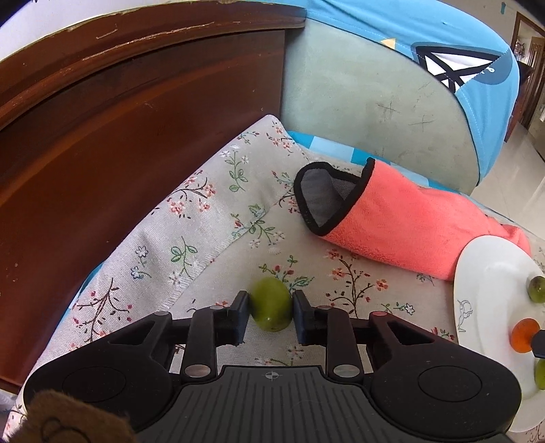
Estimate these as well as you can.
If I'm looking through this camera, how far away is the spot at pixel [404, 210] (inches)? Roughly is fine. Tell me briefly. In camera coordinates, the spot at pixel [404, 210] has a depth of 8 in.
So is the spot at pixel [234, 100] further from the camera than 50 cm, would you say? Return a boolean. false
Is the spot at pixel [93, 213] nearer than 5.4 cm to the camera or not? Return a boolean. false
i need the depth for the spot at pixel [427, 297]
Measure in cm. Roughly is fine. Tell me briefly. The depth of the spot at pixel [427, 297] is 17 cm.
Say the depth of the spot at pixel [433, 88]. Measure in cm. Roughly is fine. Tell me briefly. Looking through the camera, the spot at pixel [433, 88] is about 22 cm away.
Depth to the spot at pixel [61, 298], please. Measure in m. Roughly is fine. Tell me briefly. Along the camera's viewing axis, the spot at pixel [61, 298] is 0.12 m out.
